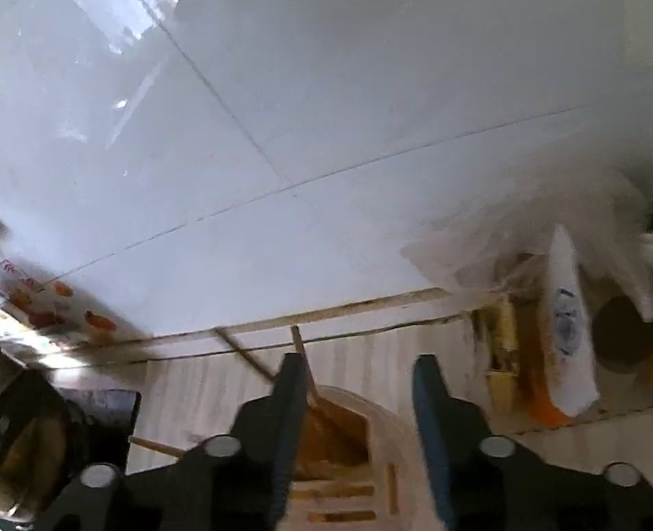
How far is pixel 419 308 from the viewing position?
458 mm

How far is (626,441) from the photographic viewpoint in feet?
0.969

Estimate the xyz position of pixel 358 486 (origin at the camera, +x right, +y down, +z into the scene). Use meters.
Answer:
(0.016, 0.125, 0.215)

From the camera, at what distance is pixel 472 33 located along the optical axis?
0.674 ft

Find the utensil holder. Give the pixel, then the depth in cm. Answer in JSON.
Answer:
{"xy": [334, 498], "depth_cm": 21.7}

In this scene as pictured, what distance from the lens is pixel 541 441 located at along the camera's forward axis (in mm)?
340

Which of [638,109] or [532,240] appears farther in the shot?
[532,240]

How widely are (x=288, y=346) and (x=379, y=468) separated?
0.344 m

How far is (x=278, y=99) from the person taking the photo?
260 mm

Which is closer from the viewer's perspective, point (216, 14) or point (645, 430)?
point (216, 14)

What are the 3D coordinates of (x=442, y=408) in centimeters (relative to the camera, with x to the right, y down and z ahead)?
(2.6, 3.3, 9.1)

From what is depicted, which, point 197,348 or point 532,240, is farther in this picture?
point 197,348

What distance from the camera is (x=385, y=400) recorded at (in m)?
0.447

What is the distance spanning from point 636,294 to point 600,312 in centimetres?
3.6

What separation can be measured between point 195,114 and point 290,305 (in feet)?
0.892

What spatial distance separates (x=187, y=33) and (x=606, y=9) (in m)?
0.252

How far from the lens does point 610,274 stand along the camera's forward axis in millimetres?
268

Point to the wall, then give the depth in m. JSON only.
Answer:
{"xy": [361, 33], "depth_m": 0.216}

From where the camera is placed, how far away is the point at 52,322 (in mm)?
643
